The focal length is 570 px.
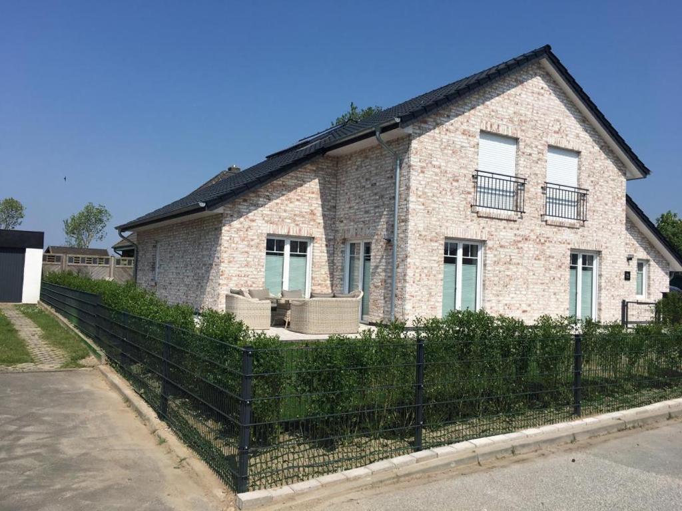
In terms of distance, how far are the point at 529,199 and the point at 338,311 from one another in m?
6.26

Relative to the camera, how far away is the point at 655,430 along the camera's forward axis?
6.64 meters

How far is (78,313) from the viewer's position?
13969mm

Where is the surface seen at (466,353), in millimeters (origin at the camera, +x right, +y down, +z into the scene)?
(1338, 1047, 6062)

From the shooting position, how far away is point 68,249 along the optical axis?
245ft

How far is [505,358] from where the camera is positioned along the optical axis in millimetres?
6160

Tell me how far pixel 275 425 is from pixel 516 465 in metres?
2.26

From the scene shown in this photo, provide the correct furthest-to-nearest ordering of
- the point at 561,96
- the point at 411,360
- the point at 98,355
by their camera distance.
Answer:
the point at 561,96 > the point at 98,355 > the point at 411,360

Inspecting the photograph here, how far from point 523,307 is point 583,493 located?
1027 centimetres

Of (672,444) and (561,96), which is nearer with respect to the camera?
(672,444)

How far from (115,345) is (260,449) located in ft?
17.9

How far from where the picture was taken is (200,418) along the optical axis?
535cm

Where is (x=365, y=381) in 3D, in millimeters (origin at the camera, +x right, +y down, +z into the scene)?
(223, 1159, 5223)

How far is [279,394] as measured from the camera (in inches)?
193

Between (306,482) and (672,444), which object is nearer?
(306,482)

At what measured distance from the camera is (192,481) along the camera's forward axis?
472 centimetres

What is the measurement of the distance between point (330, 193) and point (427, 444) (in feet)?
34.6

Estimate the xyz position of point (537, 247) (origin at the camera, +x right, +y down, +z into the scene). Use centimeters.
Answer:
(509, -20, 1476)

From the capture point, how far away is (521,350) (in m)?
6.40

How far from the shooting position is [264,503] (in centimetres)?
420

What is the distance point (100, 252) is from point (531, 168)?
223 feet

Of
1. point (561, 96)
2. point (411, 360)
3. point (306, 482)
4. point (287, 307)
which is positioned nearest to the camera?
point (306, 482)
